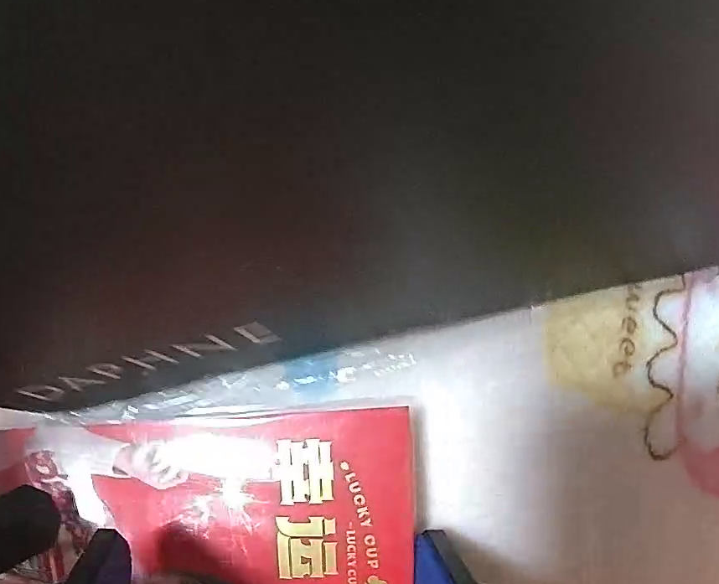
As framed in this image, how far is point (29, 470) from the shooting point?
128 millimetres

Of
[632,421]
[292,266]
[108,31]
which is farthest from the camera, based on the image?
[632,421]

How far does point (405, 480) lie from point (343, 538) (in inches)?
0.82

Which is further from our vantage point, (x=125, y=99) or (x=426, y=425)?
(x=426, y=425)

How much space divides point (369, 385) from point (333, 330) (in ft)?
0.055

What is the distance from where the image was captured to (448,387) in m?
0.116

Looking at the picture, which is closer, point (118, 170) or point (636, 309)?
point (118, 170)

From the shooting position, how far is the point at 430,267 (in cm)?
8.9

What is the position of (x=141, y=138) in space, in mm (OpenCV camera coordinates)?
(-20, -16, 45)

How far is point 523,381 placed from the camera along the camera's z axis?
0.113 metres

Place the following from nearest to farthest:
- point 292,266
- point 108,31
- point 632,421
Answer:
point 108,31 < point 292,266 < point 632,421

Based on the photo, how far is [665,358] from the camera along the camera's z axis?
0.109 m

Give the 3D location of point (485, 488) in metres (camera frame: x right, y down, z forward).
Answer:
(0.030, 0.042, 0.109)

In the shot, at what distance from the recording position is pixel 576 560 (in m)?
0.101

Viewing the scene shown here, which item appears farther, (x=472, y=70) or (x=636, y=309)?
(x=636, y=309)

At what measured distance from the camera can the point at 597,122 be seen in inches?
2.14

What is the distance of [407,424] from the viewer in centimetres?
11.5

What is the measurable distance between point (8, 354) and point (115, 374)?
0.028 m

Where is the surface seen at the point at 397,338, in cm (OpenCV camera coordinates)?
(0.9, 1.1, 12.0)

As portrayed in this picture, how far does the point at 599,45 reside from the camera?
0.137 feet

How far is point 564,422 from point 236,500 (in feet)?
0.268

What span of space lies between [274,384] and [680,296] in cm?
10.5

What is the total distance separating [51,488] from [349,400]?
0.310 ft
